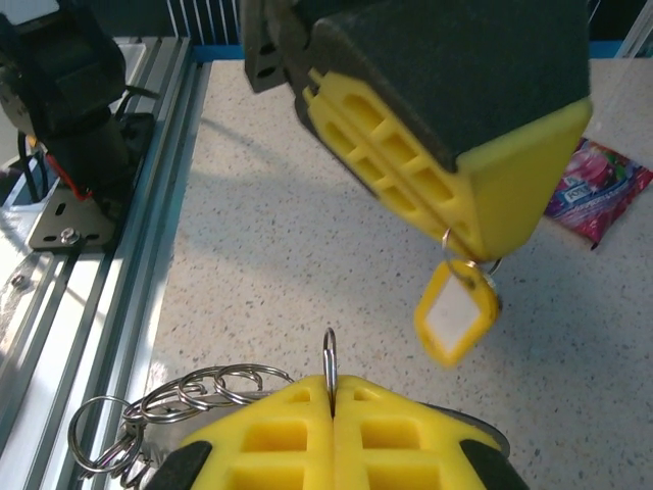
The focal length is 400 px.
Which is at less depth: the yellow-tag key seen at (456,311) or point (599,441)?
The yellow-tag key seen at (456,311)
